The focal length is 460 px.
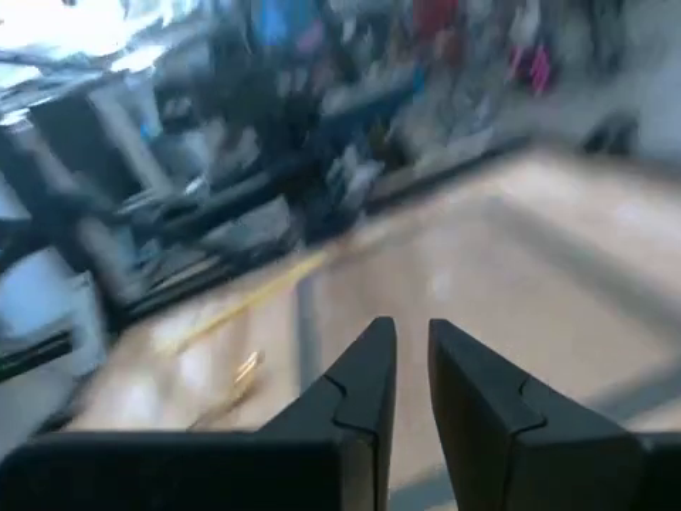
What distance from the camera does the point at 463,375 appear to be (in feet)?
0.25

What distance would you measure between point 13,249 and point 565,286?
2.407 ft

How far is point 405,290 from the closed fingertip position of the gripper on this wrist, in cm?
37.8

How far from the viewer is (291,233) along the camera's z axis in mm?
749

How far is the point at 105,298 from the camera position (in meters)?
0.74

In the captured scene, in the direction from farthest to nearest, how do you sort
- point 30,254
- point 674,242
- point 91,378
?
point 30,254
point 91,378
point 674,242

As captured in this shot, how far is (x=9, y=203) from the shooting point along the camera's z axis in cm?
67.1

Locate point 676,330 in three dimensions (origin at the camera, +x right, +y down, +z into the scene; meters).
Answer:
(0.218, 0.048, 0.284)

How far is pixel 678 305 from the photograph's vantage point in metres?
0.30

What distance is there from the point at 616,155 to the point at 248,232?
21.70 inches

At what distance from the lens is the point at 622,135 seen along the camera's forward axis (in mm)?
580

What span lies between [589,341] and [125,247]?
2.261 ft

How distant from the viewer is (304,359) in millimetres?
445

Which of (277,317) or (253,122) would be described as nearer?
(277,317)

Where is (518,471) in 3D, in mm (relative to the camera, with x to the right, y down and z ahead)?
(23, 27, 57)

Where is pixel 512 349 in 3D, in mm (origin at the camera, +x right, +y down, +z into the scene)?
(128, 70, 334)

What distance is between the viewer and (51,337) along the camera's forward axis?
0.79m

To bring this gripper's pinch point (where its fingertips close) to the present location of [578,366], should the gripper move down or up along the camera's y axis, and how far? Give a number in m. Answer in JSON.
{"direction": "down", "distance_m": 0.054}

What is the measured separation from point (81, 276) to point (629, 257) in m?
0.72

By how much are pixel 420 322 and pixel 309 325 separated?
13.5 cm

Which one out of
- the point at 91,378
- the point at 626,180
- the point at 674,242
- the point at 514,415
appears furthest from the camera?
the point at 91,378

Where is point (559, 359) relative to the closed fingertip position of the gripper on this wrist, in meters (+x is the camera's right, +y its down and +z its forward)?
(0.133, 0.052, 0.198)

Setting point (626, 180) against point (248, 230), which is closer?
point (626, 180)

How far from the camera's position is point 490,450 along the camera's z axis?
6.6cm

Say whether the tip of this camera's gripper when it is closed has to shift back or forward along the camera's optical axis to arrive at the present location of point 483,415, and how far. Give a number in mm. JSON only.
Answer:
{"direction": "back", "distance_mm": 40}

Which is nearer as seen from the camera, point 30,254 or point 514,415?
point 514,415

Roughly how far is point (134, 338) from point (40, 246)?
19.1 centimetres
